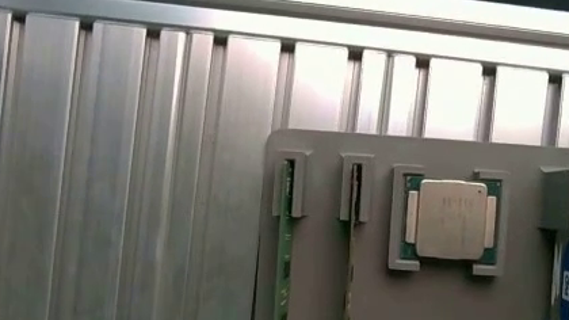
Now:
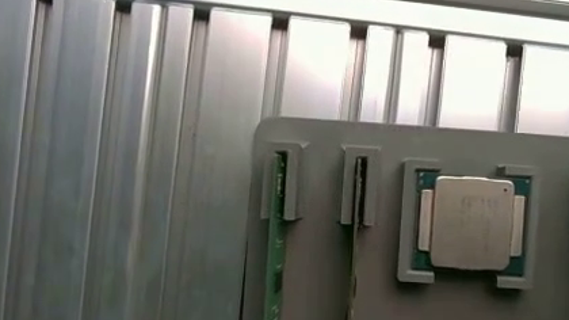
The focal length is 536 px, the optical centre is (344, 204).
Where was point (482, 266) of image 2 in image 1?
[460, 256]
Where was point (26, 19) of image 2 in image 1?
[70, 45]
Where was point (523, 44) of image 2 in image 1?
[497, 65]
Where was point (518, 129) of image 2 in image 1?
[492, 139]
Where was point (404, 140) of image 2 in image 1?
[394, 148]
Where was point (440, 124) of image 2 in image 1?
[426, 134]
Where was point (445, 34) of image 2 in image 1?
[429, 57]
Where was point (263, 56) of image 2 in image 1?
[273, 76]
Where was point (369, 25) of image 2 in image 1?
[364, 49]
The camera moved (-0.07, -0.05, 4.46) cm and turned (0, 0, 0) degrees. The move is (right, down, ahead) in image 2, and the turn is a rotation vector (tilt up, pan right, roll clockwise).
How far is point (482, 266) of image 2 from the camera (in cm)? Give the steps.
Same point in image 1: (460, 256)
Lens distortion: small
Without the rotation = (460, 256) rotated by (0, 0, 0) degrees = (460, 256)
Disparity in x = 460 - 482 = -22 px
Pixels from centre = 460 - 344 = 116 px
Depth = (focal length · move right - pixels from centre · move ahead) / disparity = (536 · (-0.07) - 116 · 4.46) / (-22) = (-37.52 - 517.36) / (-22) = -554.88 / (-22) = 25.2 cm
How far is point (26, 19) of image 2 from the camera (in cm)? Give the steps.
Same point in image 1: (70, 45)
Lens distortion: small
Without the rotation = (70, 45) rotated by (0, 0, 0) degrees = (70, 45)
Disparity in x = 70 - 26 = 44 px
Pixels from centre = 70 - 344 = -274 px
Depth = (focal length · move right - pixels from centre · move ahead) / disparity = (536 · (-0.07) - (-274) · 4.46) / 44 = (-37.52 - (-1222.04)) / 44 = 1184.52 / 44 = 26.9 cm
